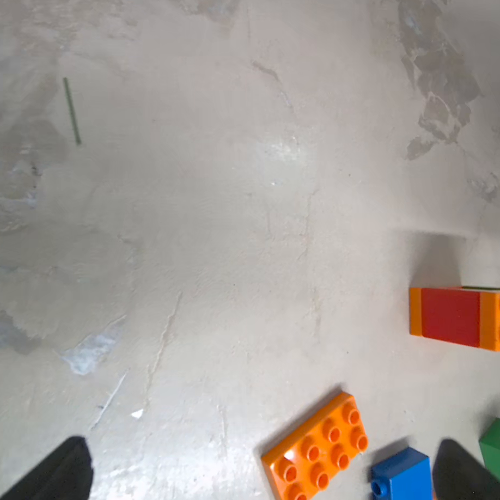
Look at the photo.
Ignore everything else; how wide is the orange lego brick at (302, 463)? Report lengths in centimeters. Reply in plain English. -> The orange lego brick at (302, 463) is roughly 3.4cm across.
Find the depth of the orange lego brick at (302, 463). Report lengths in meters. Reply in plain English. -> The distance from the camera to the orange lego brick at (302, 463) is 0.192m.
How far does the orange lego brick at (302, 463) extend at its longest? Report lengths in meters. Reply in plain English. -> The longest side of the orange lego brick at (302, 463) is approximately 0.059m.
